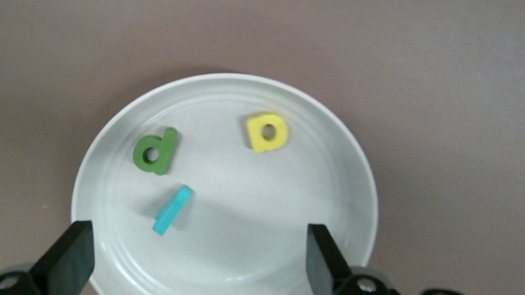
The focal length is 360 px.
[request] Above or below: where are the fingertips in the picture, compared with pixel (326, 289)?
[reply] above
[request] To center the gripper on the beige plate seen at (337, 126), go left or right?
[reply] right
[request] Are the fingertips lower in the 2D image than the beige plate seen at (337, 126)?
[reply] yes
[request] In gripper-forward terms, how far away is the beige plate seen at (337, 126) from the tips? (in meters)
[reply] 0.062
